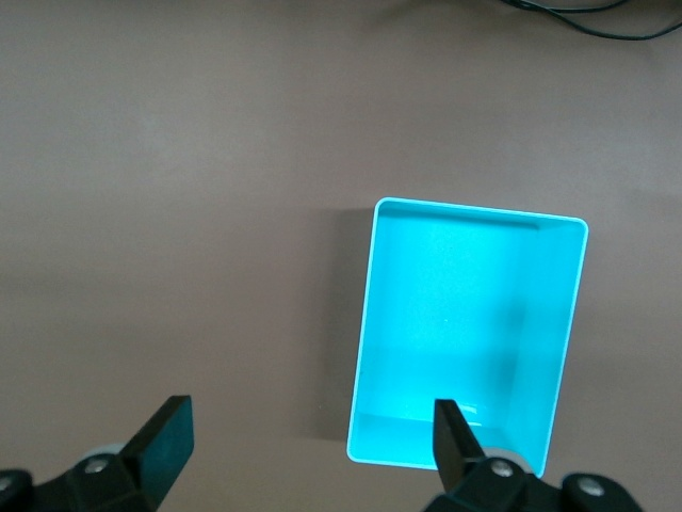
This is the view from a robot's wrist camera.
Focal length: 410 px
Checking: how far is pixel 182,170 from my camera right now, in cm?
Somewhere near 56.7 cm.
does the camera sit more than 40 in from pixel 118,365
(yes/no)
no
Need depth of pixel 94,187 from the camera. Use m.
0.572 m.
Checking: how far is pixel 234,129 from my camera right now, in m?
Around 0.560 m.
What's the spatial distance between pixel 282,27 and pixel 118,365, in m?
About 0.528 m.
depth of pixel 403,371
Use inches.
I'd say 23.2 in.
